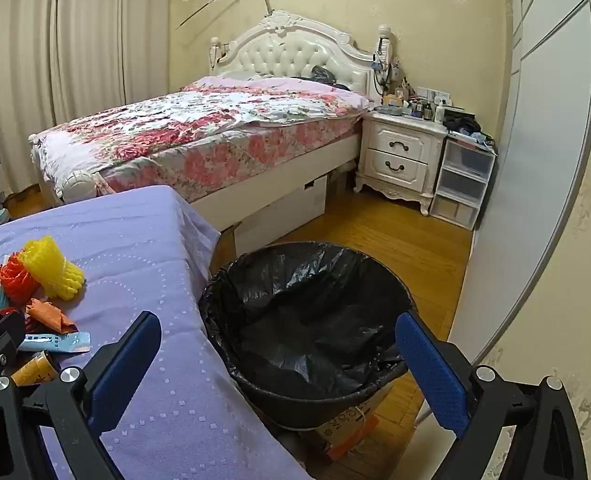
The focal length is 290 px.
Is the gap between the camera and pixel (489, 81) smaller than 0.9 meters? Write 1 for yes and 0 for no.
0
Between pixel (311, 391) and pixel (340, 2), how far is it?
2.43 meters.
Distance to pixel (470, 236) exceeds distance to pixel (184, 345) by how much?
1.31 meters.
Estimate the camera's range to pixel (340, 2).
1.63 meters.
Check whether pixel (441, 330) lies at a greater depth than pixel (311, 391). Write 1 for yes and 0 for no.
1
